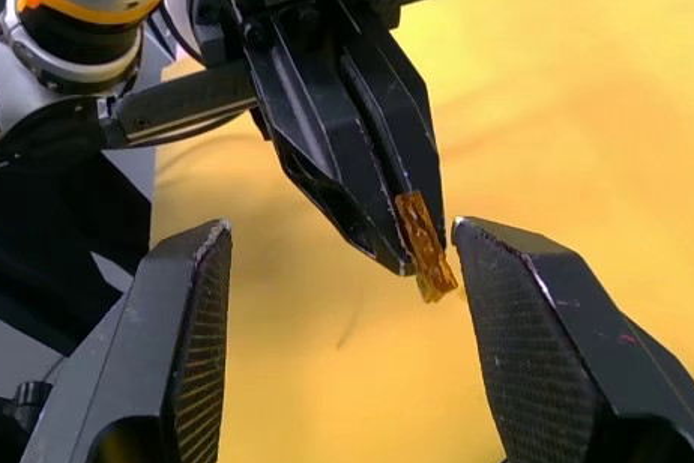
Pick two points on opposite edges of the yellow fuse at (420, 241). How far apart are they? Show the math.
True size ≈ 2.0 cm
Opposite edges: (401, 194), (443, 297)
Size in pixels = √((443 − 401)² + (297 − 194)²) = 111 px
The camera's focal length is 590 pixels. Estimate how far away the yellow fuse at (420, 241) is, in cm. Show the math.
Distance = focal length × true size / size in pixels = 590 × 2.0 / 111 = 10.6 cm
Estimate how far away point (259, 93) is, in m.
0.143
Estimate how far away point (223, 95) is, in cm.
16.2
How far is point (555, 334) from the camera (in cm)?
6.6
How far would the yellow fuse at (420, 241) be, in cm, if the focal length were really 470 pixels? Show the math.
Distance = focal length × true size / size in pixels = 470 × 2.0 / 111 = 8.5 cm
